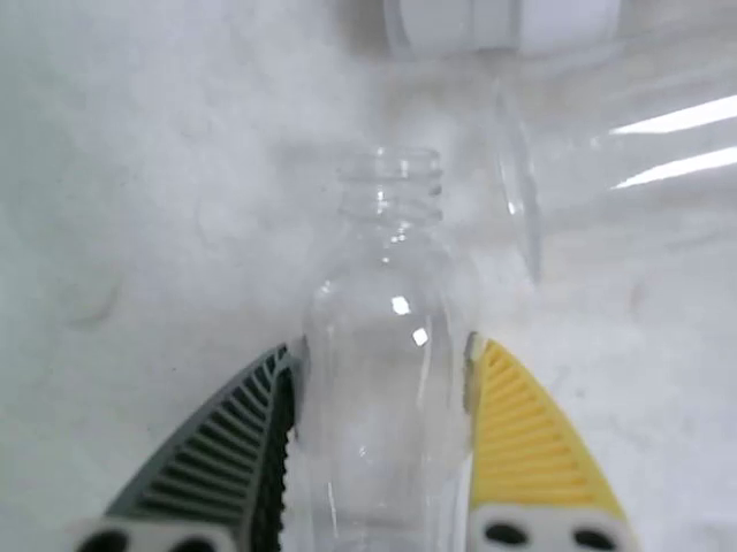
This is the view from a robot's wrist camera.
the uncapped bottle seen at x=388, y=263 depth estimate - 138 mm.
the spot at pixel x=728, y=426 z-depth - 133 mm.
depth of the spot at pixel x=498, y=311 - 133 mm.
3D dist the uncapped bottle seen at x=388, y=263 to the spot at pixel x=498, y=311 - 31 mm.
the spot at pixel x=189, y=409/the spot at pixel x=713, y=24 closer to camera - The spot at pixel x=713, y=24.
